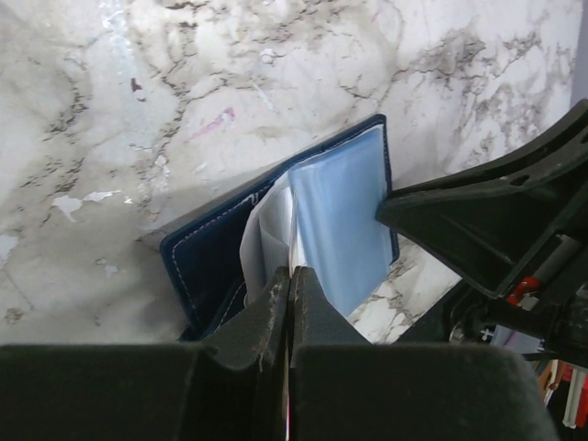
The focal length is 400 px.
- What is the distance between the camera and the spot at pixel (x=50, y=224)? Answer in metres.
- 0.131 metres
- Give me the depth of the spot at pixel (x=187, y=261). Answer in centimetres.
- 16.5 centimetres
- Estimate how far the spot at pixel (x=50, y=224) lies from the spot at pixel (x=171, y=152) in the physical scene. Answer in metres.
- 0.048 metres
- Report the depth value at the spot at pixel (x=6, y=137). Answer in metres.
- 0.120 metres
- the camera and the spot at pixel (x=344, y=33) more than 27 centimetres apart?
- No
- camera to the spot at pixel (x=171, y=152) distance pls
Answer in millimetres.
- 154 millimetres
